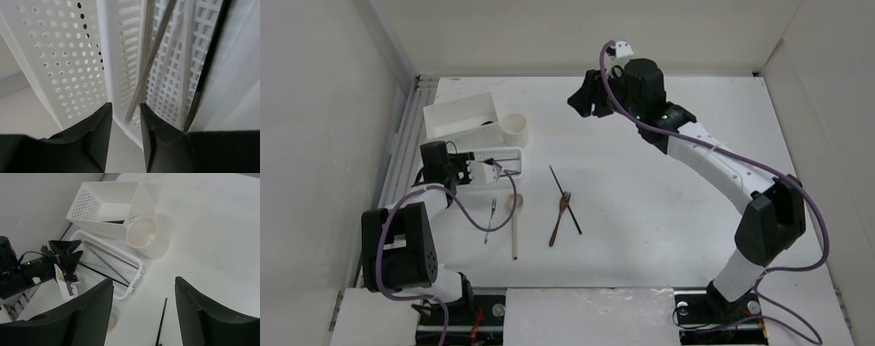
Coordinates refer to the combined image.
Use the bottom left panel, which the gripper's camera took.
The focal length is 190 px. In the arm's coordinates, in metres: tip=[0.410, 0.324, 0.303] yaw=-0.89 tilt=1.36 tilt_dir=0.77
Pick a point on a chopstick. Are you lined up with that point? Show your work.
Chopstick: at (161, 323)
Spot straight below the gripper: (200, 322)
Error right in the picture ≈ -0.082 m
Error up in the picture ≈ 0.003 m
Picture right, in the arm's axes = (cos(yaw), sin(yaw)) = (cos(-0.89), sin(-0.89)) = (0.629, -0.777)
Picture up, in the arm's axes = (-sin(yaw), cos(yaw)) = (0.777, 0.629)
Move = error right × picture right + error up × picture up = -0.082 × (0.629, -0.777) + 0.003 × (0.777, 0.629) = (-0.049, 0.066) m
New position = tip + move = (0.410, 0.324) + (-0.049, 0.066) = (0.361, 0.390) m
Distance to move = √((-0.049)² + 0.066²) = 0.082 m
Lined up (within 0.02 m)? 0.082 ≥ 0.02, so no
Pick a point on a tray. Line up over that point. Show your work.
Tray: at (135, 277)
Spot straight below the gripper: (200, 322)
Error right in the picture ≈ -0.123 m
Error up in the picture ≈ 0.099 m
Picture right, in the arm's axes = (cos(yaw), sin(yaw)) = (cos(-0.89), sin(-0.89)) = (0.629, -0.777)
Picture up, in the arm's axes = (-sin(yaw), cos(yaw)) = (0.777, 0.629)
Move = error right × picture right + error up × picture up = -0.123 × (0.629, -0.777) + 0.099 × (0.777, 0.629) = (0.000, 0.158) m
New position = tip + move = (0.410, 0.324) + (0.000, 0.158) = (0.410, 0.482) m
Distance to move = √(0.000² + 0.158²) = 0.158 m
Lined up before the move (within 0.02 m)? 0.158 ≥ 0.02, so no
